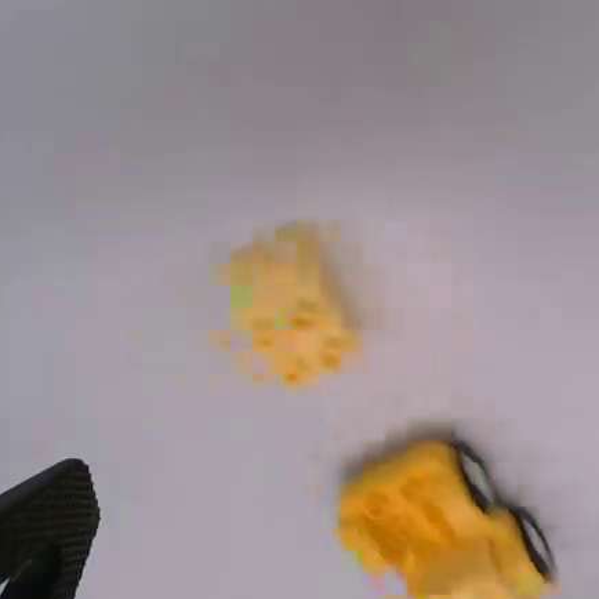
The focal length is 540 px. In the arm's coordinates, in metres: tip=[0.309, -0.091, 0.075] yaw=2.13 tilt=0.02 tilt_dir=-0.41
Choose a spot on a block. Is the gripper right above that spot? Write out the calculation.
Block: pixel (293, 307)
Where the gripper would land: (358, 252)
Gap right in the image ≈ -0.022 m
Gap up in the image ≈ -0.014 m
Image right, in the arm's axes = (cos(yaw), sin(yaw)) = (cos(2.13), sin(2.13)) = (-0.531, 0.848)
Image up, in the arm's axes = (-sin(yaw), cos(yaw)) = (-0.848, -0.531)
Move = gap right × image right + gap up × image up = -0.022 × (-0.531, 0.848) + (-0.014) × (-0.848, -0.531) = (0.024, -0.011) m
Goal = tip + move = (0.309, -0.091) + (0.024, -0.011) = (0.333, -0.102) m
Distance to move = √(0.024² + (-0.011)²) = 0.026 m
Lined up (within 0.02 m)? 0.026 ≥ 0.02, so no
